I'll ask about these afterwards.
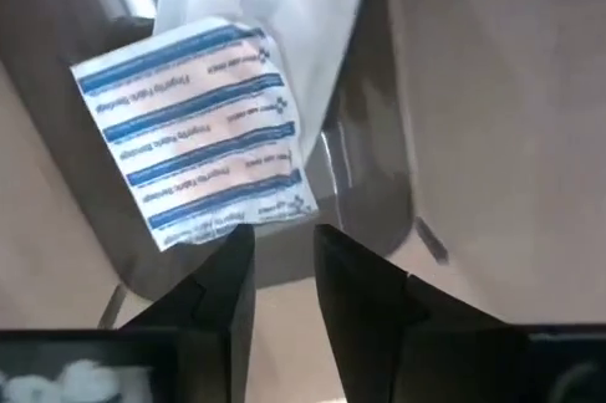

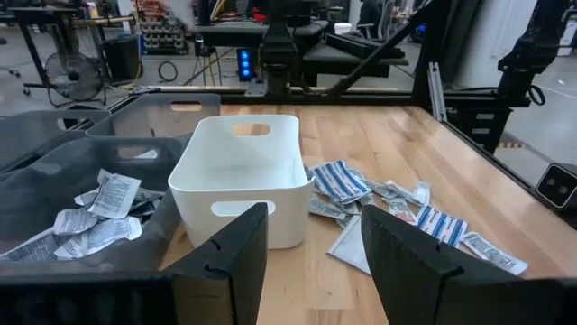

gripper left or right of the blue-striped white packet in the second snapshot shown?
left
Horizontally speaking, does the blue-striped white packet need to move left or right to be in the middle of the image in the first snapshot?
right
